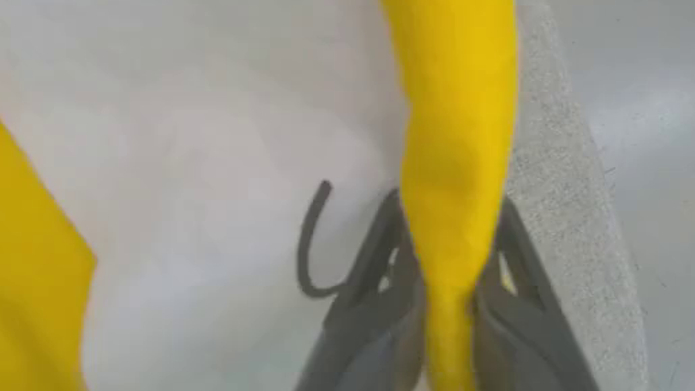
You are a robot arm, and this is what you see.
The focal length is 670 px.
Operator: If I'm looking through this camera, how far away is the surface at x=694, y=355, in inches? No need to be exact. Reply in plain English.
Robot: Along the camera's viewing axis, the surface at x=694, y=355 is 12 in out.
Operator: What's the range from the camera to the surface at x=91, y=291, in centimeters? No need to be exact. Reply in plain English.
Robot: Measured from the camera, the surface at x=91, y=291 is 12 cm away.
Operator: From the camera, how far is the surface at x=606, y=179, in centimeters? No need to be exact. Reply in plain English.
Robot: The range from the camera to the surface at x=606, y=179 is 29 cm.
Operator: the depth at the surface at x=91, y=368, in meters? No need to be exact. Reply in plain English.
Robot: The surface at x=91, y=368 sits 0.12 m from the camera.
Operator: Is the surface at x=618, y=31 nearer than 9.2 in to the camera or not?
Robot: No.
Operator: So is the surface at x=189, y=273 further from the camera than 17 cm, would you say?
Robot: No.
